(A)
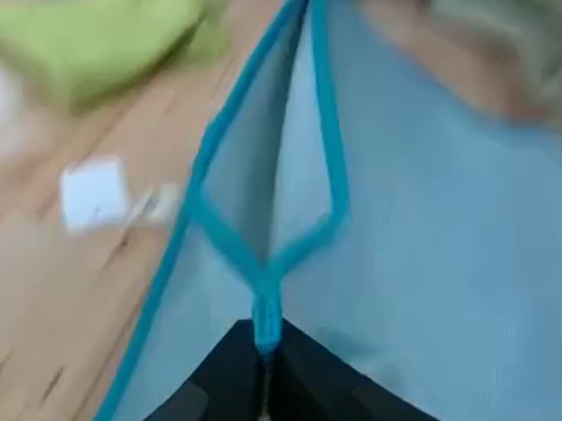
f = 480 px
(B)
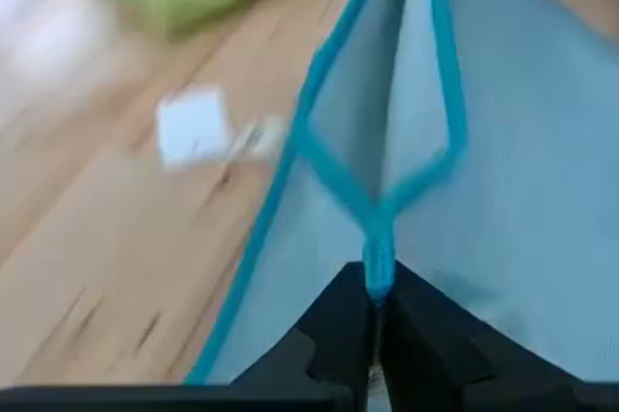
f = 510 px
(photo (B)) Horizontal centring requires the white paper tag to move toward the right.
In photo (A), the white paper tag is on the left.
